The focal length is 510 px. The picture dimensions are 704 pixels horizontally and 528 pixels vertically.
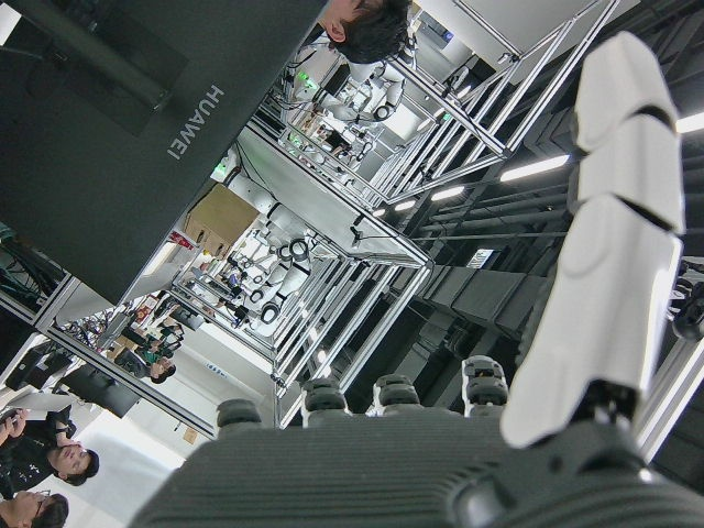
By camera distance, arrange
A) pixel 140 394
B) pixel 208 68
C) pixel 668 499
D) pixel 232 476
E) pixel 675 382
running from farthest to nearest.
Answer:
pixel 140 394 > pixel 208 68 > pixel 675 382 > pixel 232 476 > pixel 668 499

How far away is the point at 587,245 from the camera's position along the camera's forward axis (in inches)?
3.26

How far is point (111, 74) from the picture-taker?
588 mm

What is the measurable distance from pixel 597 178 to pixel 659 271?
19mm

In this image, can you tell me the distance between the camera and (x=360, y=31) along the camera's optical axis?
128.6 centimetres

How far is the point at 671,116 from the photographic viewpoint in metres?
0.09

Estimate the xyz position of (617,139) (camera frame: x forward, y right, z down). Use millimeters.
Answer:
(89, 46, -22)

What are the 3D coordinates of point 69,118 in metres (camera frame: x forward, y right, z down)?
(0.667, -0.371, -0.196)

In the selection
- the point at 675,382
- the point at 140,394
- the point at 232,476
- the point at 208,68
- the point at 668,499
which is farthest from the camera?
the point at 140,394

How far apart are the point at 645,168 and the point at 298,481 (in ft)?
0.26

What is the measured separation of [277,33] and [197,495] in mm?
659

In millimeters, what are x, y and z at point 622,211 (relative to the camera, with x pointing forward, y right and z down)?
(82, 43, -9)

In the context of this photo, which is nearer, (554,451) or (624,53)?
(554,451)

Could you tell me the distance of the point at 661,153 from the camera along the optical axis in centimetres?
8.7

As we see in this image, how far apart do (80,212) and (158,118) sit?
16.5 centimetres

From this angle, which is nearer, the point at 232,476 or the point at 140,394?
the point at 232,476

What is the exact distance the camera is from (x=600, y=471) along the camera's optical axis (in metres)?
0.07

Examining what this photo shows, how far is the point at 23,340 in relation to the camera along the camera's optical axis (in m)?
2.06

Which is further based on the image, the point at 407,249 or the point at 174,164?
the point at 407,249

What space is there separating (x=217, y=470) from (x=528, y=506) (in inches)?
2.10

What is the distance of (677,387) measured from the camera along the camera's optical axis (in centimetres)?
54.0

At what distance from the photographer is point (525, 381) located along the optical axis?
8.3 cm

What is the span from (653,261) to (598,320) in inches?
0.55
